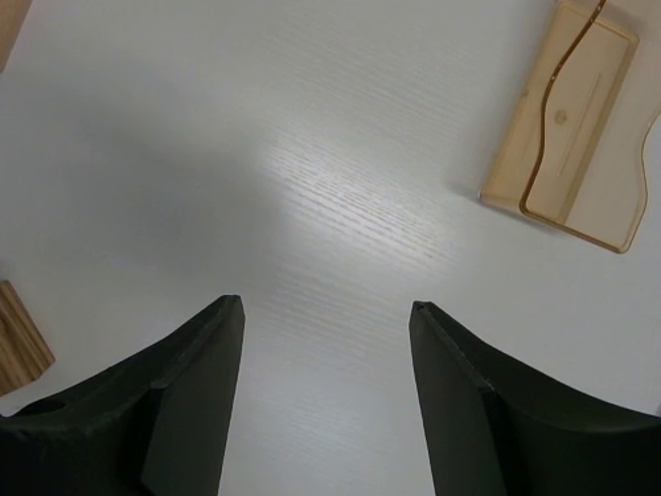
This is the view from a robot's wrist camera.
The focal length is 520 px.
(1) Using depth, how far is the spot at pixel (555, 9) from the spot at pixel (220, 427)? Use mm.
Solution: 357
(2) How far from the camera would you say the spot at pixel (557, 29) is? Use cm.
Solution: 35.3
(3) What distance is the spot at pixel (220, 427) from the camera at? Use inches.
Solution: 4.8
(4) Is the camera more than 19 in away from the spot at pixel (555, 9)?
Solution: No
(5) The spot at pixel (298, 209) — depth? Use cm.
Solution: 34.4
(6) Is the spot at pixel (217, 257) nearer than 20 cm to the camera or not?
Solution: No
